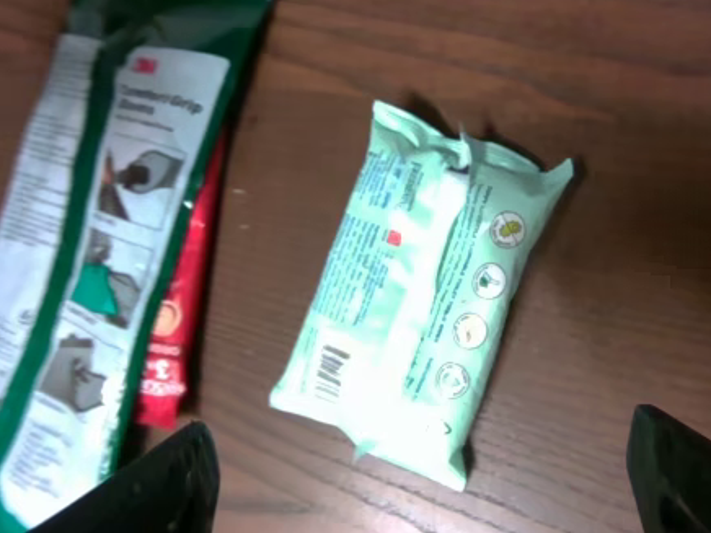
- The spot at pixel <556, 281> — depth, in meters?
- Roughly 0.193 m.
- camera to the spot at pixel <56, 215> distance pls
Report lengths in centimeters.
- Its depth is about 29.2 cm.
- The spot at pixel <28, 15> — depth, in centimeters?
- I'd say 33.8 cm.
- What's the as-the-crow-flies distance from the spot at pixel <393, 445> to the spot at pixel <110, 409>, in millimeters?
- Best guess: 138 mm.
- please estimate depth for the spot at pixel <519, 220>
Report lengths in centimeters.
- Depth: 17.9 cm.
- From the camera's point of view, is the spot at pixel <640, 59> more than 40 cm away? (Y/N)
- N.
